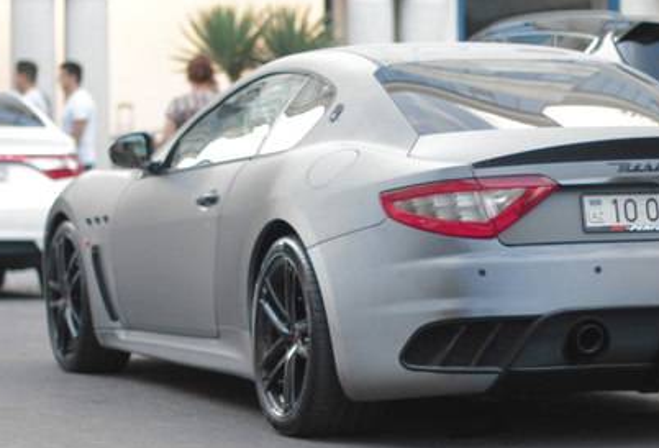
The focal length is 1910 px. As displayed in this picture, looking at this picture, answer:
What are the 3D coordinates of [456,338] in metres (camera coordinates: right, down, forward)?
(0.40, 0.36, 5.99)

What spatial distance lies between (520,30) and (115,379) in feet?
15.6

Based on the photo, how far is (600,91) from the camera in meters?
6.78

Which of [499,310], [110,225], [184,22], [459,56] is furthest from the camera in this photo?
[184,22]

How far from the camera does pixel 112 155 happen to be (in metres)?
8.21

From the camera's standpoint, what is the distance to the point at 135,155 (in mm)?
8229

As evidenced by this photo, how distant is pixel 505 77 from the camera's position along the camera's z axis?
6781 mm

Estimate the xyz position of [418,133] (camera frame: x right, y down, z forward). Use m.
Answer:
(0.30, -0.30, 6.33)

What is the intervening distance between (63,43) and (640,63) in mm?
13212

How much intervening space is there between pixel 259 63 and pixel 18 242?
308 inches

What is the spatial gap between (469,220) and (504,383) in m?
0.53

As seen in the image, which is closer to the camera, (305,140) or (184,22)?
(305,140)

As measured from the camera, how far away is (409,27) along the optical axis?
23.3 metres

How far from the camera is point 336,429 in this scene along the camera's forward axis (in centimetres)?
644

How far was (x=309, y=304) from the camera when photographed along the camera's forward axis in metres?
6.31

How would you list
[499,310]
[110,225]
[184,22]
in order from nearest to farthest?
[499,310] < [110,225] < [184,22]

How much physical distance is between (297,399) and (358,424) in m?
0.22

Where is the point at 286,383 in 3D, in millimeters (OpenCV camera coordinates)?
(-149, 544, 6534)

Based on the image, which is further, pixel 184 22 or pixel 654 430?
pixel 184 22

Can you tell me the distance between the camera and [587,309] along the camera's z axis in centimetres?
593

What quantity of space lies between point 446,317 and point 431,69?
1271 mm

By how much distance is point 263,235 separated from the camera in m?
6.74

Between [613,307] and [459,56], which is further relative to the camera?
[459,56]
